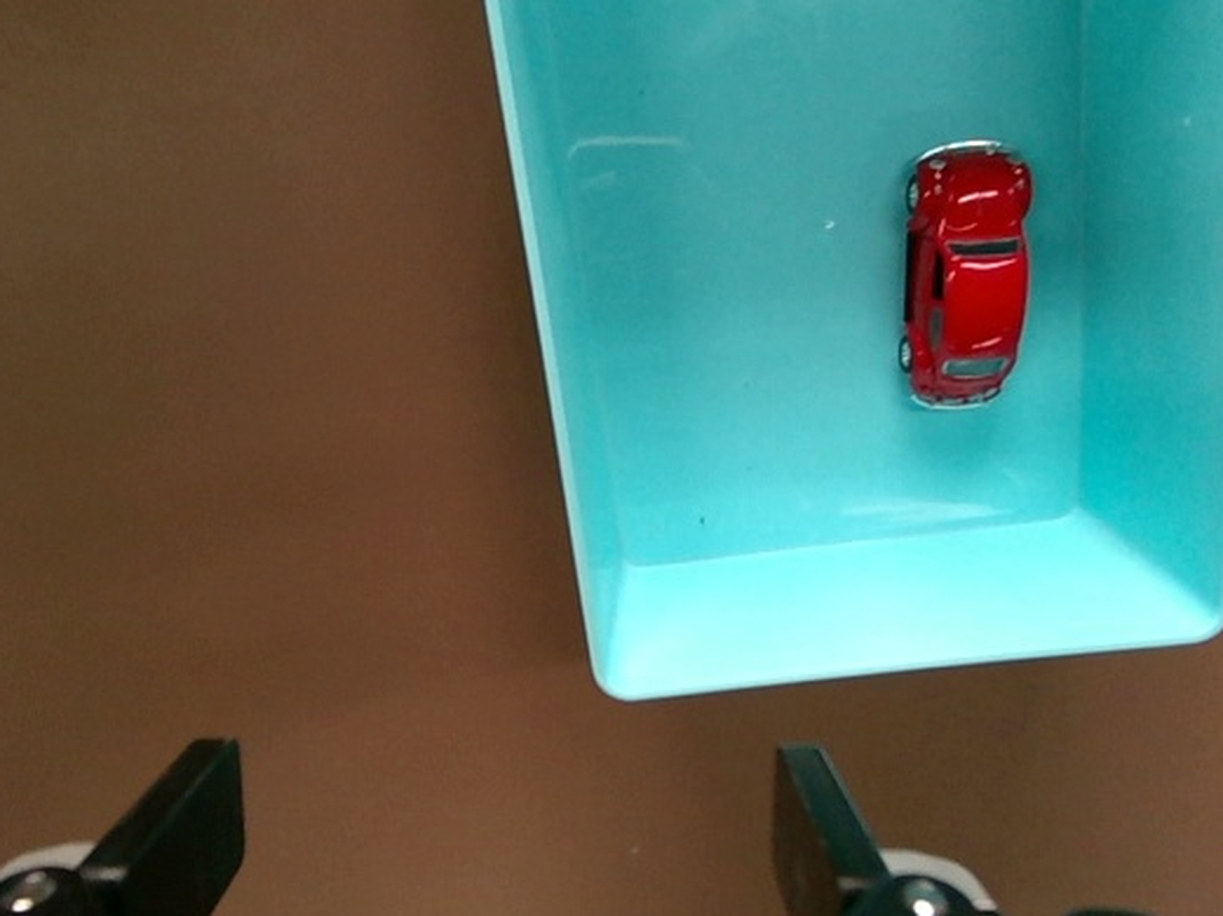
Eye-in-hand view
longest extent of the toy ... 112 mm
the toy width estimate ... 48 mm
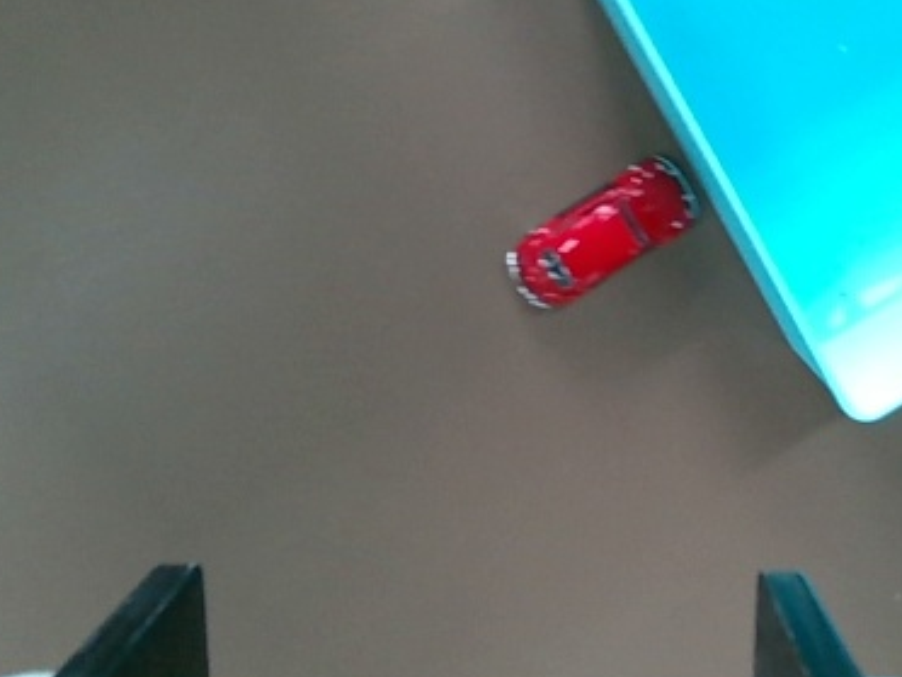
longest extent of the red beetle toy ... 117 mm
the red beetle toy width estimate ... 46 mm
